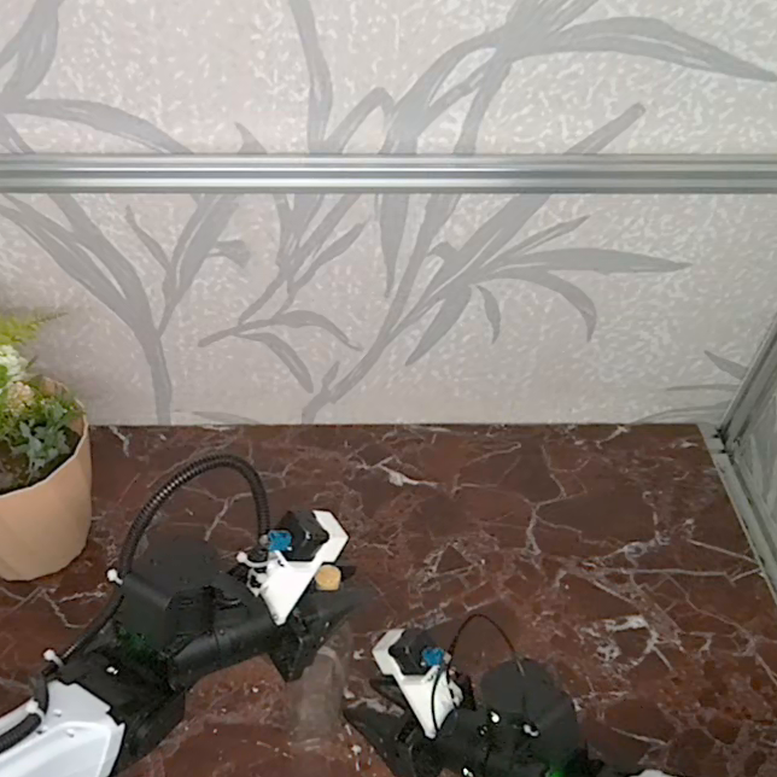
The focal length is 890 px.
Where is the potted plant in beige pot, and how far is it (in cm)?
(0, 455), 103.7 cm
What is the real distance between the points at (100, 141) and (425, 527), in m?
0.590
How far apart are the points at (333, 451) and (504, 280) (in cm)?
31.2
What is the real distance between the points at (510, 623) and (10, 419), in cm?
62.1
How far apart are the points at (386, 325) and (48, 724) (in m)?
0.744
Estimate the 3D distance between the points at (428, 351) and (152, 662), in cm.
69.0
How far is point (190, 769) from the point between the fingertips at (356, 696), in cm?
19.9
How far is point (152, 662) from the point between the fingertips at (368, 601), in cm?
21.5
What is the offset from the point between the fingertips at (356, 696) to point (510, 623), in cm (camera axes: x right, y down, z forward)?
19.7, -4.8, 17.8
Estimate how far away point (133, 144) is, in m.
0.962
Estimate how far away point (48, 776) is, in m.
0.555
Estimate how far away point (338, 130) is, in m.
0.949
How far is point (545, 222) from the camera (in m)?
1.037
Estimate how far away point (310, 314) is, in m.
1.134
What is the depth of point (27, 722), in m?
0.555
